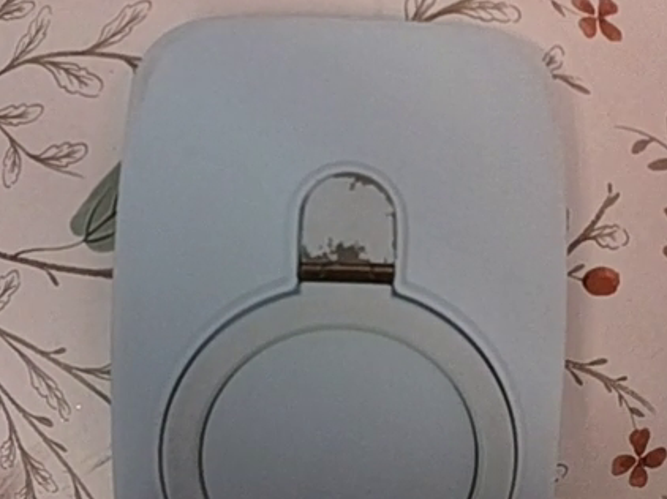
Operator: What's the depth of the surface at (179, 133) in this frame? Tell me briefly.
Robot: About 8.4 cm.
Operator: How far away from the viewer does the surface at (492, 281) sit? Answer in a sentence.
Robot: Its depth is about 8.3 cm.
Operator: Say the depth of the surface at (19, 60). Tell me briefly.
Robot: 10.4 cm.
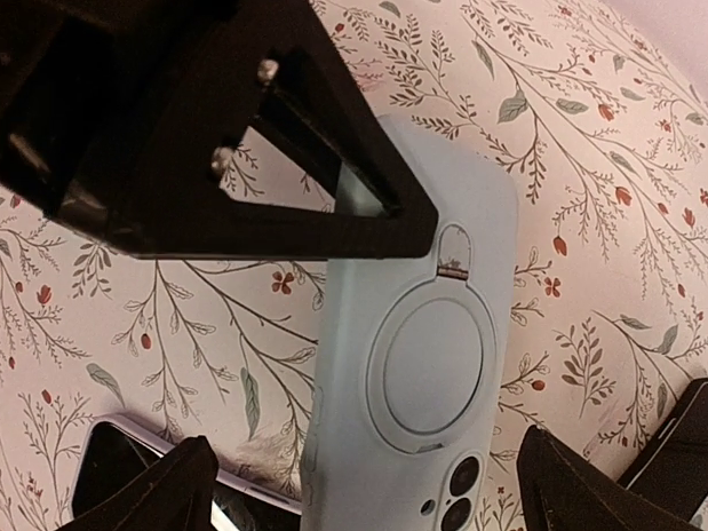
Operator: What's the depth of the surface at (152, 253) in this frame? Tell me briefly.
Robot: About 5.5 cm.
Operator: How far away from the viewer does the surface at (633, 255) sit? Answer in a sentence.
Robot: Its depth is about 21.0 cm.
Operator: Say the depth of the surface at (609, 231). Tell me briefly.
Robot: 21.3 cm.
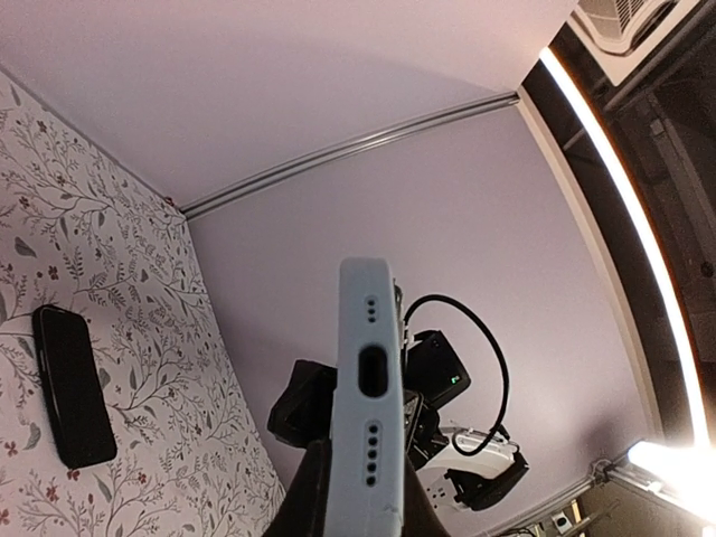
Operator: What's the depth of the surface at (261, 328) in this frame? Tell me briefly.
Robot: About 83.2 cm.
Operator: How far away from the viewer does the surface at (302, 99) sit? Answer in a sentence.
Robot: Its depth is about 66.2 cm.
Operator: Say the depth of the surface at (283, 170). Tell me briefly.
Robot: 89.3 cm.
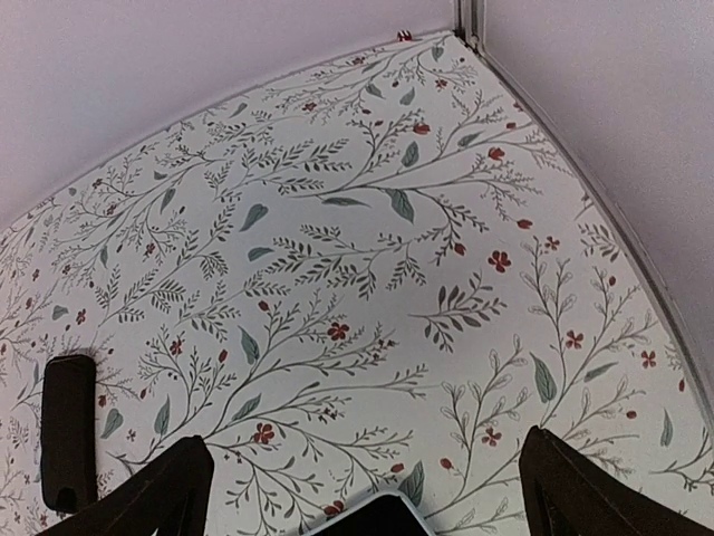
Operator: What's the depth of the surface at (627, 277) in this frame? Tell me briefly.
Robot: About 23.9 cm.
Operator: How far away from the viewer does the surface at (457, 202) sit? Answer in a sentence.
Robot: Its depth is about 29.5 cm.
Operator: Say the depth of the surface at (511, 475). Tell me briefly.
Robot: 20.0 cm.
